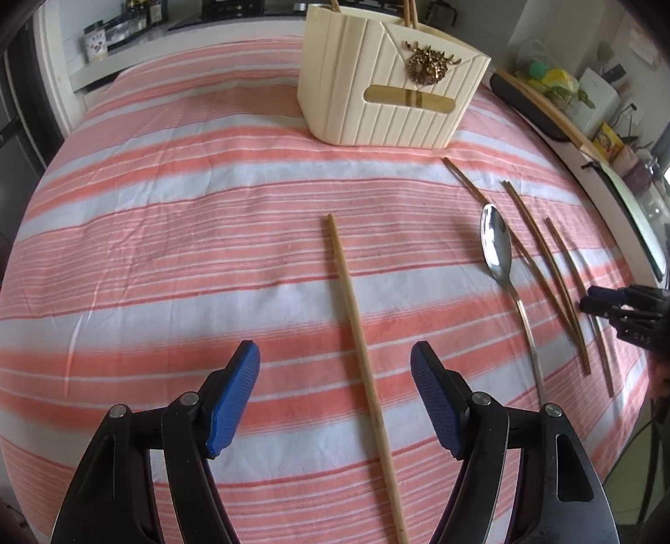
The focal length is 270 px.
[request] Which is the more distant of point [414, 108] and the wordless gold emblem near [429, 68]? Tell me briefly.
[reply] The more distant is point [414, 108].
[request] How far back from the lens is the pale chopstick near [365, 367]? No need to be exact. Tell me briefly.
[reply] The camera is 14cm from the pale chopstick near [365, 367].
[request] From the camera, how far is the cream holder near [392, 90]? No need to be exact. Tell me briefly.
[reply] Depth: 18cm.
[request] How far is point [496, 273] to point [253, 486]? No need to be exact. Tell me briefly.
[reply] About 22cm.
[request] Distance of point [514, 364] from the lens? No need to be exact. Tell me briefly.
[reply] About 15cm.
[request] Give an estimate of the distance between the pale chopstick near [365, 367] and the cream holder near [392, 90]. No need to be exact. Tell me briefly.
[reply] About 21cm.
